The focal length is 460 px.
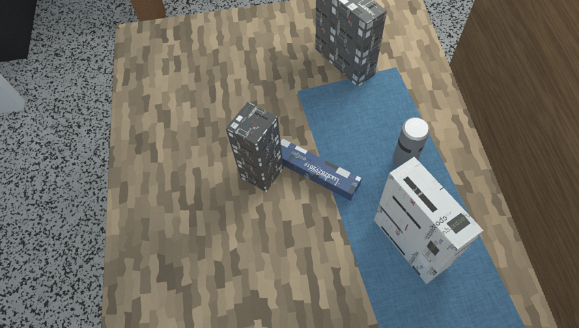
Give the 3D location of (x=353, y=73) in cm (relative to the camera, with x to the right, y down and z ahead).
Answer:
(15.2, -21.6, 108.7)

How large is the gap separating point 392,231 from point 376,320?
16.8 centimetres

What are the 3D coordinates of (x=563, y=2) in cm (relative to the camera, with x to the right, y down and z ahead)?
(59.6, -35.1, 99.1)

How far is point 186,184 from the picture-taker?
39.51 inches

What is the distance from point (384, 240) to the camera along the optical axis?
3.028 feet

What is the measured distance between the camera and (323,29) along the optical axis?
1.080m

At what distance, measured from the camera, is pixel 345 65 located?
1.093 m

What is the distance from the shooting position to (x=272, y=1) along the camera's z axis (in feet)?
7.136

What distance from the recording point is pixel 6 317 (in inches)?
59.78

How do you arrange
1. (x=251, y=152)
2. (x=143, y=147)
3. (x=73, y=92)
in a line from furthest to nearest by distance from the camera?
(x=73, y=92) > (x=143, y=147) > (x=251, y=152)

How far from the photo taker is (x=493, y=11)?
4.216 feet

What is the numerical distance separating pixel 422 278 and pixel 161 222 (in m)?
0.542

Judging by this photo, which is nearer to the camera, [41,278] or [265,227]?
[265,227]

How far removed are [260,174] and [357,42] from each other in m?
0.362

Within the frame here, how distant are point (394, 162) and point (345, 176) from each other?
0.396 feet

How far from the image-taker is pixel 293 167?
39.08 inches

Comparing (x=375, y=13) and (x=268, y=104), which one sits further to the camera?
(x=268, y=104)
